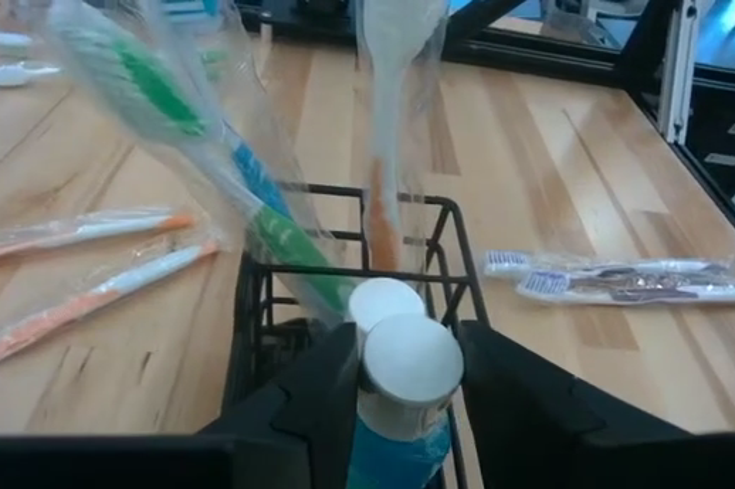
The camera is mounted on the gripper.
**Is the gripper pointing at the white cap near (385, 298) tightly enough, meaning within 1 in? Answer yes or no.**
Yes.

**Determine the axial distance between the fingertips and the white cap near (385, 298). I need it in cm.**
Depth-wise, along the approach, the white cap near (385, 298) lies in front of the fingers by 0.7 cm.

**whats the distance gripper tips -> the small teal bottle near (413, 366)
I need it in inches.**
From the end effector fingertips to the small teal bottle near (413, 366) it is 0.6 in.

